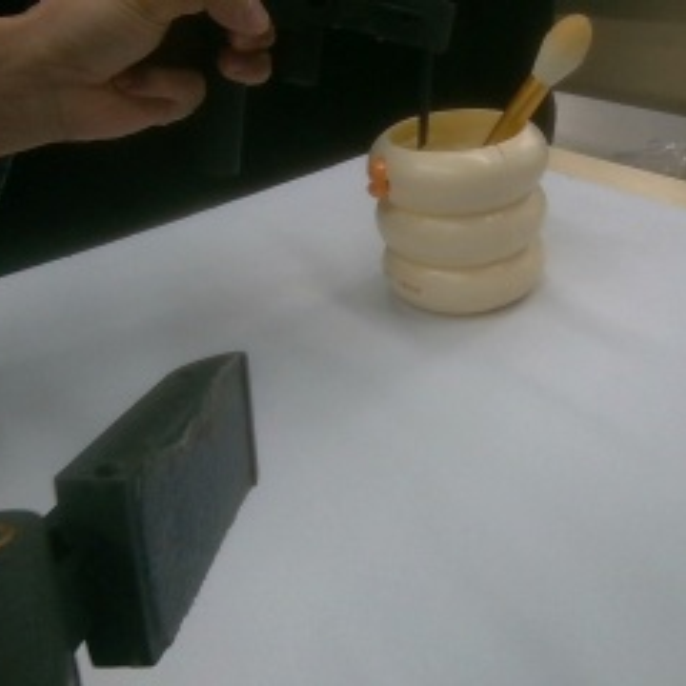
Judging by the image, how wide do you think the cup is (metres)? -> 0.096 meters wide.
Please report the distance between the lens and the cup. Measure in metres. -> Roughly 0.327 meters.
